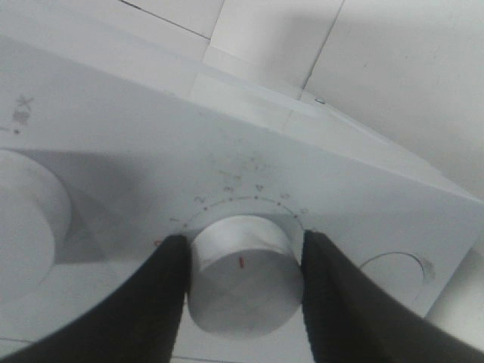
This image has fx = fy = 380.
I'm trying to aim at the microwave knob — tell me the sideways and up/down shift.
0 mm left; 3 mm down

